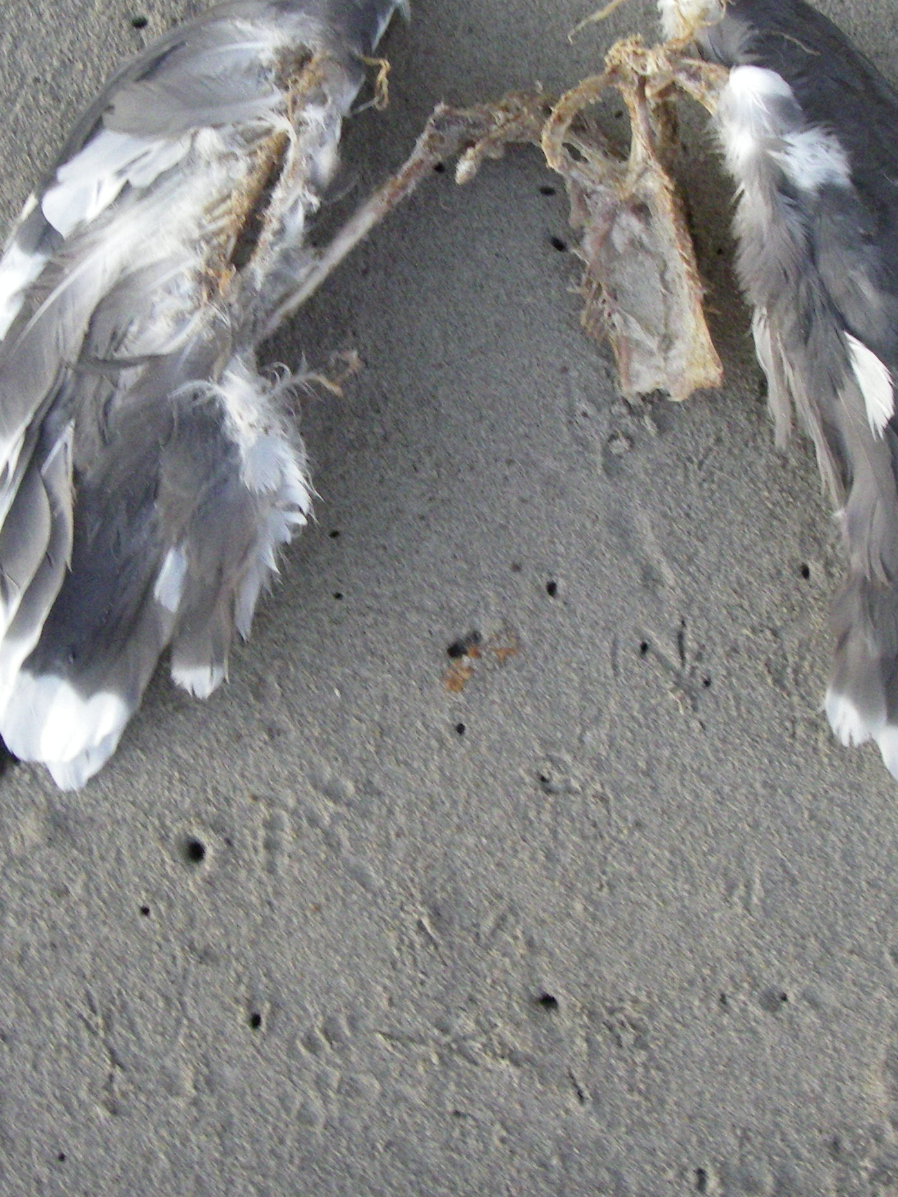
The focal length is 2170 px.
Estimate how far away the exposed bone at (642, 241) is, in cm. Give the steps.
Endpoints: (633, 36), (631, 398)
Physical size ≈ 14.1 cm
Apparent size = √((633 − 631)² + (398 − 36)²) = 362 px
Depth = focal length × physical size / apparent size = 2170 × 14.1 / 362 = 84.5 cm
